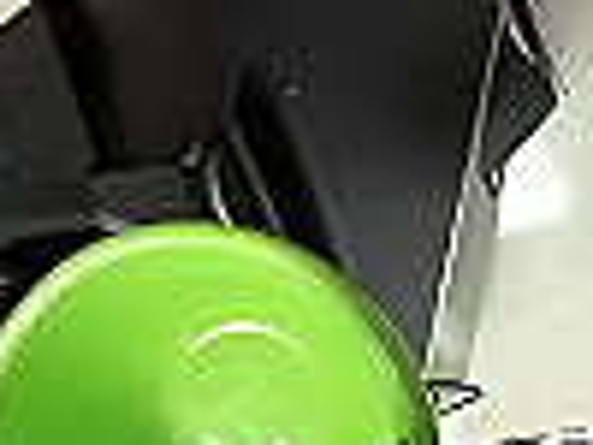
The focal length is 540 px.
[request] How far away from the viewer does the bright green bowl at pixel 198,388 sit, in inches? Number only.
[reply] 7.2
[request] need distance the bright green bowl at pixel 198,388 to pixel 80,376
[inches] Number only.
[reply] 1.5
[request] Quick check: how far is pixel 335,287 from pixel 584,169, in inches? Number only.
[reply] 23.4
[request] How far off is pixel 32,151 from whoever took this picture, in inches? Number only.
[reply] 24.6
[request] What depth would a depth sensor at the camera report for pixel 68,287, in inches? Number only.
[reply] 6.3
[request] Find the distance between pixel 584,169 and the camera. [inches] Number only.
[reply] 25.0
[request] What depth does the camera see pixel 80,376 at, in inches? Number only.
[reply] 6.7
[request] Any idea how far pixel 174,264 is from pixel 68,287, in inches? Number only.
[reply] 1.2
